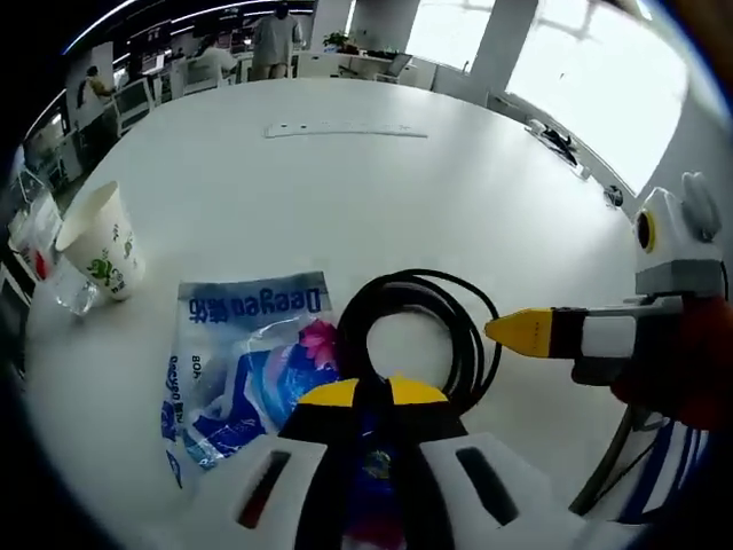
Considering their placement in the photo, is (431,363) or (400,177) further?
(400,177)

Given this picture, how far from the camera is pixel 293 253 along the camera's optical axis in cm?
18.2

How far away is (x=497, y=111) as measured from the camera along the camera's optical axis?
63.00 inches

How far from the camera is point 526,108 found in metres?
1.70

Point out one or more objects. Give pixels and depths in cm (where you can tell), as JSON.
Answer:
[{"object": "blue printed plastic bag", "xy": [239, 355]}, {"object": "clear plastic bottle", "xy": [34, 225]}, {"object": "coiled black cable", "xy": [420, 327]}, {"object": "thin white strip", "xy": [344, 132], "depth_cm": 33.5}, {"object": "white table", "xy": [344, 205], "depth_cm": 22.7}, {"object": "paper cup", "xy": [101, 241]}]

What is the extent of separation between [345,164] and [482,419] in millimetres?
295

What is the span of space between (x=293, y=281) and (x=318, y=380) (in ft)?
0.19

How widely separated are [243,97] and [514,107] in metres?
2.32

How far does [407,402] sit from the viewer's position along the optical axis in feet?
0.28

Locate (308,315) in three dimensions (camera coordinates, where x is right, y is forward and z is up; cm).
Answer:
(-3.9, 13.8, -2.5)

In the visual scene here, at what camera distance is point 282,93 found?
46.3cm

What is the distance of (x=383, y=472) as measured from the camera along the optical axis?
93 mm

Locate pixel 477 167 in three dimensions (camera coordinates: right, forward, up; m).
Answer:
(0.176, 0.360, 0.181)

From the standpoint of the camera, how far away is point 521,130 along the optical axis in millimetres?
874

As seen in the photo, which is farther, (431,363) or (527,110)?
(527,110)

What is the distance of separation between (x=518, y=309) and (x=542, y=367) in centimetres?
6.0

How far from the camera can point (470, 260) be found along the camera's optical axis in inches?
8.59

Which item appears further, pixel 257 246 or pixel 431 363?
pixel 257 246
